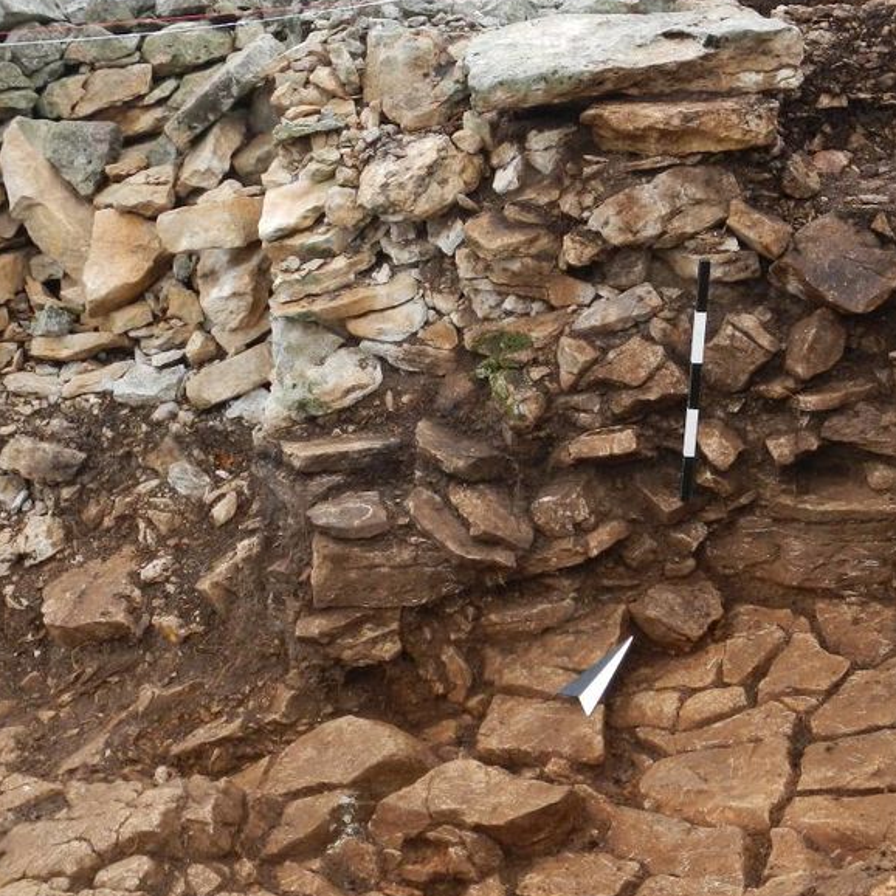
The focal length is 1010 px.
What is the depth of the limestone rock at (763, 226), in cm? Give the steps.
Endpoints: (728, 212), (790, 243)
Physical size ≈ 32.3 cm
Apparent size = √((790 - 728)² + (243 - 212)²) = 69 px
Depth = focal length · physical size / apparent size = 1010 · 32.3 / 69 = 472.8 cm
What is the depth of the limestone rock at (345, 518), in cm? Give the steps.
Endpoints: (313, 529), (387, 504)
Physical size ≈ 35.4 cm
Apparent size = √((387 - 313)² + (529 - 504)²) = 78 px
Depth = focal length · physical size / apparent size = 1010 · 35.4 / 78 = 458.4 cm
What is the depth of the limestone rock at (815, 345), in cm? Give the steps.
Endpoints: (815, 309), (815, 378)
Physical size ≈ 31.5 cm
Apparent size = 378 - 309 = 69 px
Depth = focal length · physical size / apparent size = 1010 · 31.5 / 69 = 461.1 cm
